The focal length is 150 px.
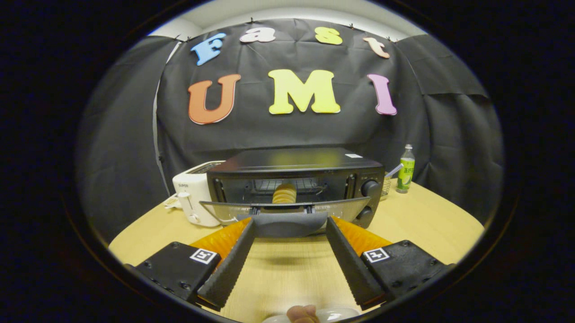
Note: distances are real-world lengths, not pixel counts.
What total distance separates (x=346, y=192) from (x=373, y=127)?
58.1 cm

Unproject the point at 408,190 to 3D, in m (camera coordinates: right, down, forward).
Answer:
(0.473, 0.107, 0.444)

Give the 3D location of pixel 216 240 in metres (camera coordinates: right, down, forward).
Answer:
(-0.058, 0.065, 0.091)

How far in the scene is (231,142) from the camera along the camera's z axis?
0.631 m

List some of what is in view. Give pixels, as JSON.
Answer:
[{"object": "toaster oven", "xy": [296, 180]}]

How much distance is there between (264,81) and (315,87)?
0.252 m

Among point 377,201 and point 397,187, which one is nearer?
point 377,201

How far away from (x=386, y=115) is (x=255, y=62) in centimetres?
78.3

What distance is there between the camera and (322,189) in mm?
417

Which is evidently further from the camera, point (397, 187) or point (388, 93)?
point (388, 93)

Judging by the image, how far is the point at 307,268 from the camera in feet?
0.659

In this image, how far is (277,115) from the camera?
0.628 m

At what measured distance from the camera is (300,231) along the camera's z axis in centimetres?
14.1

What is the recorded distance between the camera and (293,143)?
64.3cm

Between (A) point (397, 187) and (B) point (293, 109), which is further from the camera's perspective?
(B) point (293, 109)

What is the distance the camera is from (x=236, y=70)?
0.578 metres

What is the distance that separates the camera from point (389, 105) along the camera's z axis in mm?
615

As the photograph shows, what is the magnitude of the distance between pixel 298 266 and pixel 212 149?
65.1 centimetres
